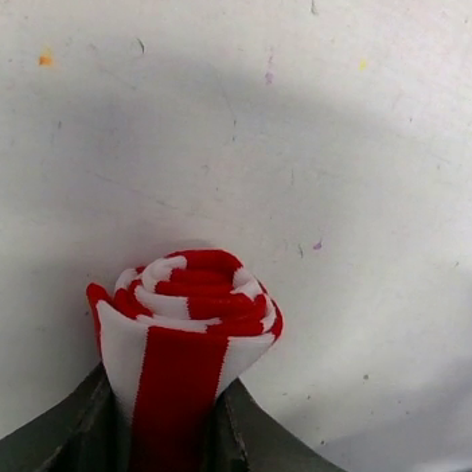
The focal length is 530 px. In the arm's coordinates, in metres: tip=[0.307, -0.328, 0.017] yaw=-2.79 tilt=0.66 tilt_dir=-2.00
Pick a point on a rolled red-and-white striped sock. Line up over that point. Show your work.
Rolled red-and-white striped sock: at (184, 300)
Spot straight below the gripper: (153, 356)
Offset right in the picture ≈ -0.007 m, ignoring height (the point only appears right of the landing spot because of the viewpoint)
Offset up in the picture ≈ 0.033 m
Picture right, in the arm's axes = (cos(yaw), sin(yaw)) = (cos(-2.79), sin(-2.79)) = (-0.939, -0.344)
Picture up, in the arm's axes = (-sin(yaw), cos(yaw)) = (0.344, -0.939)
Move = offset right · picture right + offset up · picture up = -0.007 · (-0.939, -0.344) + 0.033 · (0.344, -0.939) = (0.018, -0.029) m
Target = tip + move = (0.307, -0.328) + (0.018, -0.029) = (0.325, -0.357) m
Length of the move = √(0.018² + (-0.029)²) = 0.034 m
Lined up before moving (within 0.02 m)? 0.034 ≥ 0.02, so no
